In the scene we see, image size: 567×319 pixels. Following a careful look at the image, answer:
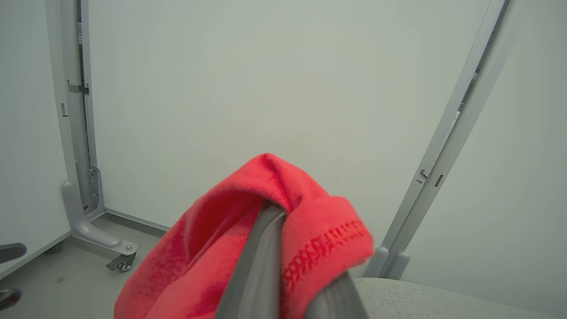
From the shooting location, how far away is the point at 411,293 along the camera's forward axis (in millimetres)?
378

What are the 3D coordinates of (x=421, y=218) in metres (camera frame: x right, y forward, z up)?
(0.397, 0.613, -0.168)

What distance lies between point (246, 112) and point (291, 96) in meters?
0.13

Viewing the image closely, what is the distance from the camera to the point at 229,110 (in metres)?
0.59

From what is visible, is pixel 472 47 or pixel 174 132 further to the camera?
pixel 174 132

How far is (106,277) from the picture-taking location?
0.62 m

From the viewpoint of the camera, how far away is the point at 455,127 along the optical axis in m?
0.53

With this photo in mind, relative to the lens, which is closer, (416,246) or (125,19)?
(125,19)

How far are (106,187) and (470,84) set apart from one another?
1109mm

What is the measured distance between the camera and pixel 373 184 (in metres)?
0.60

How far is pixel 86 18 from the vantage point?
548mm

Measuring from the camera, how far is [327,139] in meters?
0.58

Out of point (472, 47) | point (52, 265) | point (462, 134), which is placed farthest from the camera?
point (52, 265)

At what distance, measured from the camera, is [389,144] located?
1.850 ft

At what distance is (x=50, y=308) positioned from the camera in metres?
0.51

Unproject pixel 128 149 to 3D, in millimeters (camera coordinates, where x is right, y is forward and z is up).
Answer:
(-488, 679, 31)

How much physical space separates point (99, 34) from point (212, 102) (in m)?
0.36

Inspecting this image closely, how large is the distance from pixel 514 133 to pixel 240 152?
27.49 inches

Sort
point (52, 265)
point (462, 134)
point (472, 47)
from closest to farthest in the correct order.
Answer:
point (472, 47), point (462, 134), point (52, 265)

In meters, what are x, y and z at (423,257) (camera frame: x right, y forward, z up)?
(0.430, 0.650, -0.298)

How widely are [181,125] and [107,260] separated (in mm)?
501

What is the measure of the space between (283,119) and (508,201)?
0.64m

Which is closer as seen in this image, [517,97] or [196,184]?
[517,97]
